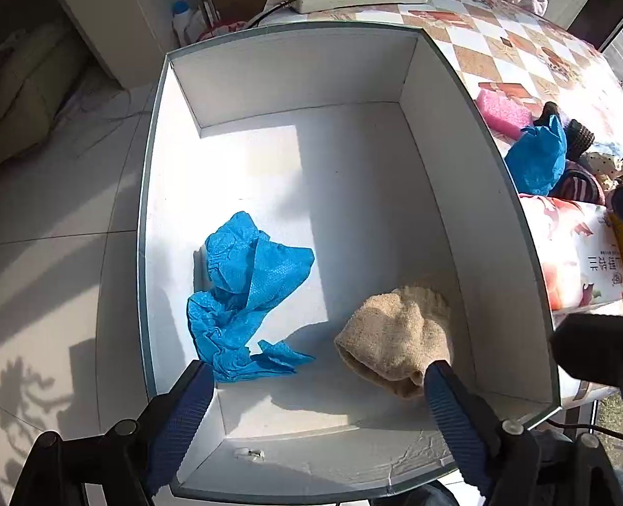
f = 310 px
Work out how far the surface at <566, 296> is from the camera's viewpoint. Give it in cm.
about 16.2 centimetres
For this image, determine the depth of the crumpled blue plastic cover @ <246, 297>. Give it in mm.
about 188 millimetres
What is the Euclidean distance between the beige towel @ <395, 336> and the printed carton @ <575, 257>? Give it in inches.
about 6.2 inches
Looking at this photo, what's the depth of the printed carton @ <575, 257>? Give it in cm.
about 16.8 centimetres
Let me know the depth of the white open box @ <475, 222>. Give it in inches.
about 7.4 inches
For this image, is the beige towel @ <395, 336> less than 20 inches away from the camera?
yes
